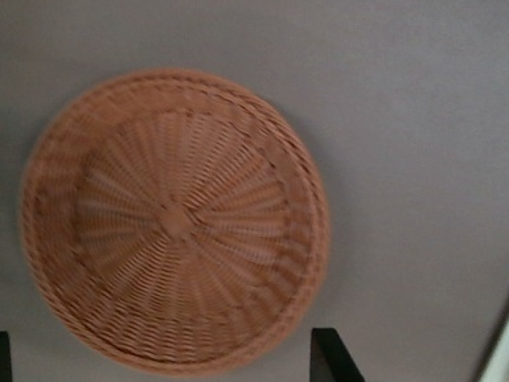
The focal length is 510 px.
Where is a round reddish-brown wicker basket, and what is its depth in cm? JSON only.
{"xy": [175, 218], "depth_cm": 52.1}
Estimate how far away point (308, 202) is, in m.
0.461
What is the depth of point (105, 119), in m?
0.496
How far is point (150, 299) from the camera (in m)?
0.533
